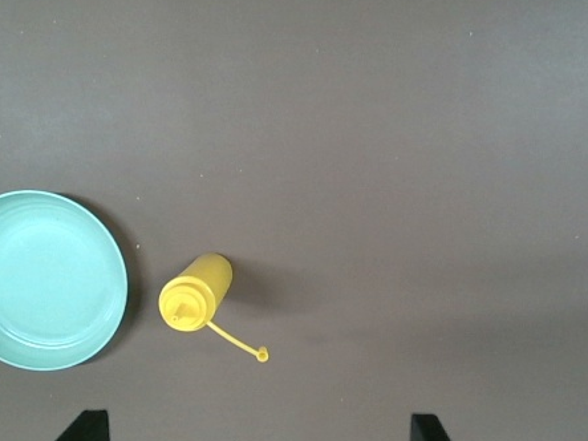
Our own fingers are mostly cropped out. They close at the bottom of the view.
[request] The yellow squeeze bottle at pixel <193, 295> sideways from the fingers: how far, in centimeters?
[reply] left by 7.2 cm
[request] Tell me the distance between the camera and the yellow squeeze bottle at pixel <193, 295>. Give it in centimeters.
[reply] approximately 42.0 cm
